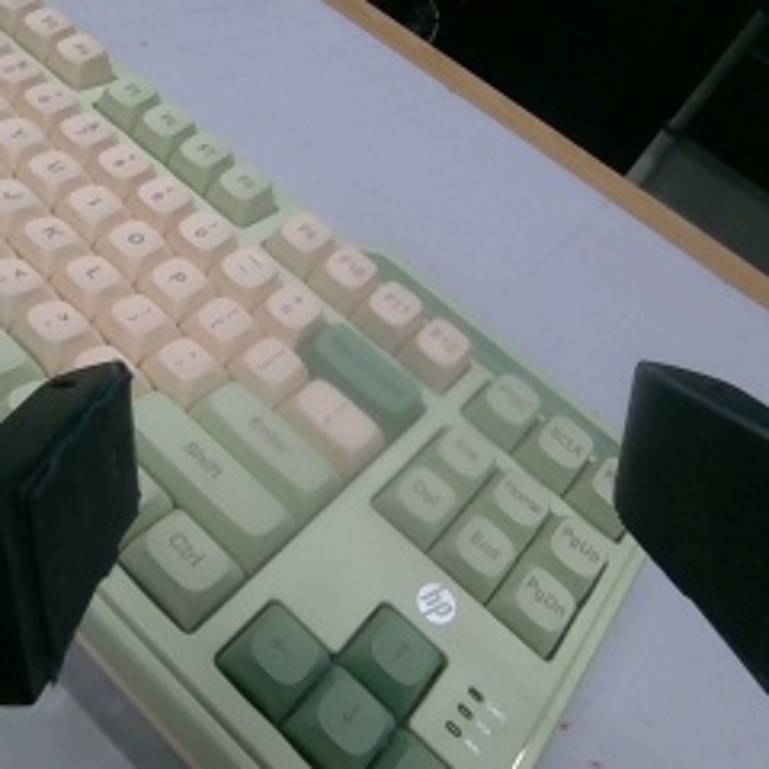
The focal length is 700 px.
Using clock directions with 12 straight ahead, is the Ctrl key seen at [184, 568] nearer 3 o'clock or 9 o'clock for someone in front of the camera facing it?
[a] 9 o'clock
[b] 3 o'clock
b
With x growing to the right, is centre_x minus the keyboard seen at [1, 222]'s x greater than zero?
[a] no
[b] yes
b
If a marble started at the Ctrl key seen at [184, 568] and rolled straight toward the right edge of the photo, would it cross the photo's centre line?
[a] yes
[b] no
a
